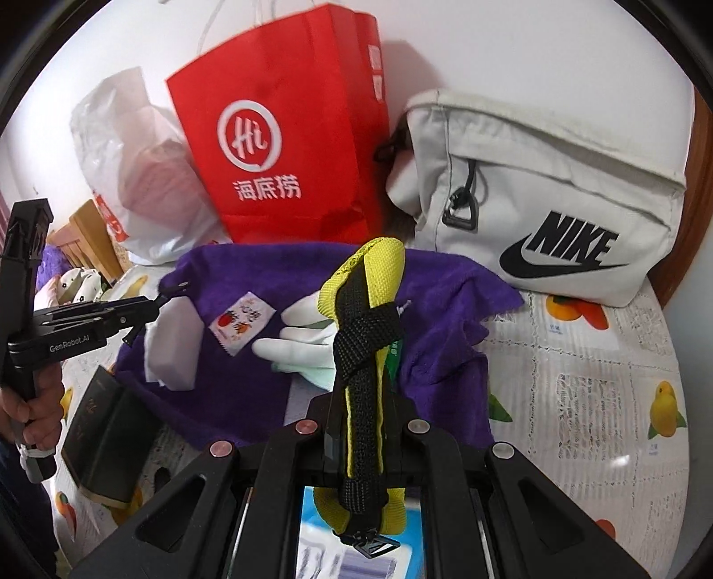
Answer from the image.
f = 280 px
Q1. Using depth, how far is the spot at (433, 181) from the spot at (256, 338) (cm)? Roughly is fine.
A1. roughly 23 centimetres

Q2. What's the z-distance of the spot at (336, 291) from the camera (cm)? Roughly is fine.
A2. It's roughly 11 centimetres from the lens.

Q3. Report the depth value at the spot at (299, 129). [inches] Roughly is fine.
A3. The depth is 8 inches.

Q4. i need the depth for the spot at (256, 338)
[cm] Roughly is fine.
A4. Estimated at 25 centimetres.

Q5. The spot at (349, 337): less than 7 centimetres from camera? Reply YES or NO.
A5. NO

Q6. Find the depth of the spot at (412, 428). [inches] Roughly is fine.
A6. Somewhere near 3 inches.

